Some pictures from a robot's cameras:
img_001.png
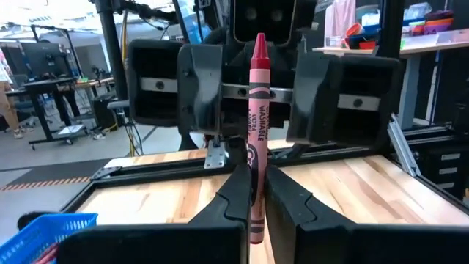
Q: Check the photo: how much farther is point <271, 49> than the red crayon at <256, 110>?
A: 8 cm.
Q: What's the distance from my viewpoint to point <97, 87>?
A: 446 cm.
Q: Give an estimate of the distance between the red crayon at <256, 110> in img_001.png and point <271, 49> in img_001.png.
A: 10 cm.
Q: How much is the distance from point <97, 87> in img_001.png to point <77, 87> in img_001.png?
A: 45 cm.
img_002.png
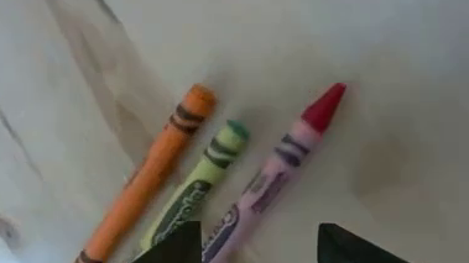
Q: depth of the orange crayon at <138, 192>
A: 12 cm.
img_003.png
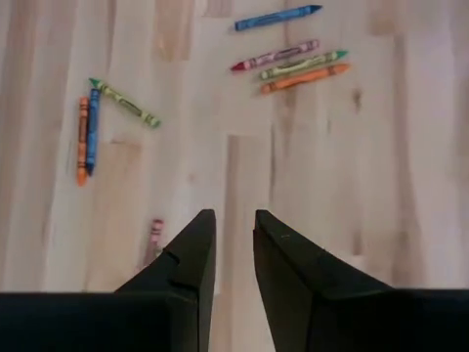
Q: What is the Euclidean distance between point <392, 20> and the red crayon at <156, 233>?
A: 32 cm.
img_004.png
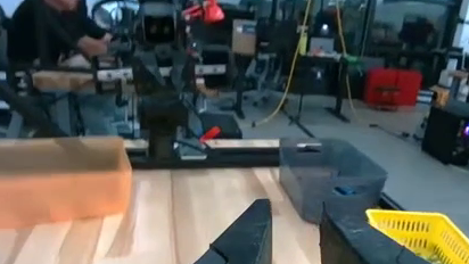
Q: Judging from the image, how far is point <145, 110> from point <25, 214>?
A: 26 cm.
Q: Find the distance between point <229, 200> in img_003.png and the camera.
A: 31 cm.
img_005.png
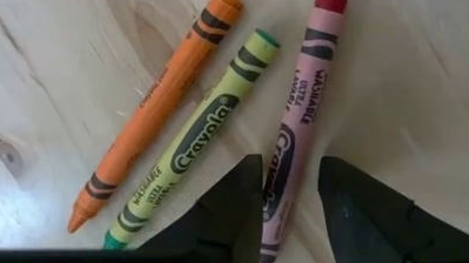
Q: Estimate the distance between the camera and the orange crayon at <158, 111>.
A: 11 cm.
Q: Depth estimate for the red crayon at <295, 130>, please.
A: 10 cm.
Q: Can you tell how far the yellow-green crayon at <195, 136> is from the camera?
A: 11 cm.
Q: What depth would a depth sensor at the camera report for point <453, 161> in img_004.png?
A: 334 cm.
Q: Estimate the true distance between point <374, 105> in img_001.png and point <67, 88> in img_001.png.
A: 469 cm.
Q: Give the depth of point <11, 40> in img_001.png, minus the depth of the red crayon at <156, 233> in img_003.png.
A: 320 cm.
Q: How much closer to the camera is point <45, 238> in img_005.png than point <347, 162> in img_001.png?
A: 44 cm.
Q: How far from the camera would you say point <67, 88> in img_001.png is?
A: 382 cm.
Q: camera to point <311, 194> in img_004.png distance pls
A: 54 cm.
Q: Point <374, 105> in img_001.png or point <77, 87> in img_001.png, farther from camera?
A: Point <77, 87> in img_001.png.
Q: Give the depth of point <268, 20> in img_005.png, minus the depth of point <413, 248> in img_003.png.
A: -21 cm.
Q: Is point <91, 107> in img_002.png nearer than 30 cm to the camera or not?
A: Yes.
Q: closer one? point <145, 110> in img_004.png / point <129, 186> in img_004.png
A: Point <129, 186> in img_004.png.
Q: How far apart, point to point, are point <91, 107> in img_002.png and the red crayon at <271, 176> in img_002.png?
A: 6 cm.
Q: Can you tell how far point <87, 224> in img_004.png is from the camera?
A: 53 cm.
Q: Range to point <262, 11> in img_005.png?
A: 10 cm.
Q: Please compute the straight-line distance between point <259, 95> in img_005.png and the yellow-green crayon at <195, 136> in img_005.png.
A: 2 cm.
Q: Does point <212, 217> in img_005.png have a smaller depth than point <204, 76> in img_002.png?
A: Yes.
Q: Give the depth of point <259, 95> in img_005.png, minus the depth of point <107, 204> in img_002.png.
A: -3 cm.
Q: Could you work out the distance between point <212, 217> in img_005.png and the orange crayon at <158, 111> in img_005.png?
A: 5 cm.
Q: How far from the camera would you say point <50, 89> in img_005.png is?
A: 12 cm.
